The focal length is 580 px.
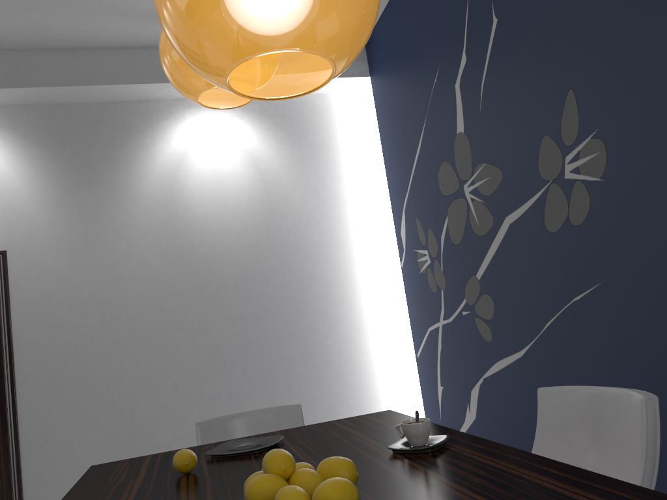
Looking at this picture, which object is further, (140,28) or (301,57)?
(140,28)

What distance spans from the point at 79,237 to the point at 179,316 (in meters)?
0.97

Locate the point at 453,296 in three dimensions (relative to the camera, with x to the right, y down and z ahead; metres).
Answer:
(0.80, 0.31, 3.83)

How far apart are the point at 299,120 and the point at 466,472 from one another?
415cm

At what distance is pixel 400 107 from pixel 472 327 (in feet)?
5.80

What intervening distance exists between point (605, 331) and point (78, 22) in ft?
12.7

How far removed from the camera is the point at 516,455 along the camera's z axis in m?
1.34

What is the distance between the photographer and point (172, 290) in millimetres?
4544

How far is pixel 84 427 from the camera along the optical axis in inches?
167

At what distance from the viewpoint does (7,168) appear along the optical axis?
4.41 meters

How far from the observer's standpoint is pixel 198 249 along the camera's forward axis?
464 centimetres

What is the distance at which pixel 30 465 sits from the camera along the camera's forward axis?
4.12 meters

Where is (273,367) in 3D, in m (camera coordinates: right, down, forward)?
(-0.48, 0.94, 4.63)

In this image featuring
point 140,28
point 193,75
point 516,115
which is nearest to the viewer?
point 193,75

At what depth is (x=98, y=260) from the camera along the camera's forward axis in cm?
445

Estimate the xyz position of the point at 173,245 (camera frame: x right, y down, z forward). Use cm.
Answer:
(-127, -3, 460)

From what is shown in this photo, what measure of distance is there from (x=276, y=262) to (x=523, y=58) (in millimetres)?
2621

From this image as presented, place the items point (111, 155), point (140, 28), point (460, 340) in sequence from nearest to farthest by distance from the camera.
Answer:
point (460, 340) → point (140, 28) → point (111, 155)

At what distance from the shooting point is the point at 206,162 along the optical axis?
15.7 feet

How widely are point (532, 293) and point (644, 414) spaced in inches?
49.4

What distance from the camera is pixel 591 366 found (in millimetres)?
2567

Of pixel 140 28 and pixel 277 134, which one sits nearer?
pixel 140 28

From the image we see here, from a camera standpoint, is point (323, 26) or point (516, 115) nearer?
point (323, 26)
